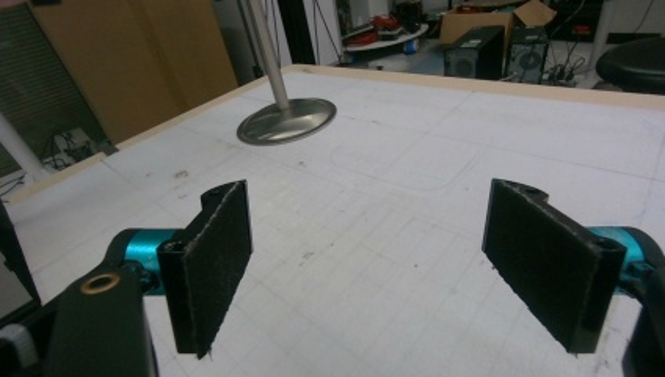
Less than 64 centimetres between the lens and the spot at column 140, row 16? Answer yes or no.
No.

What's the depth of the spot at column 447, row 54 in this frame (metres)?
Around 1.666 metres.

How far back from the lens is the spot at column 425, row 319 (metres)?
Around 0.208 metres.

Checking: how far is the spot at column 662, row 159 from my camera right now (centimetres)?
Around 28.5 centimetres.

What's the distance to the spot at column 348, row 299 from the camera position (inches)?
Around 9.1 inches.

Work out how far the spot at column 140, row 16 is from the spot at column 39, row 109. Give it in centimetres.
Around 98.7 centimetres.

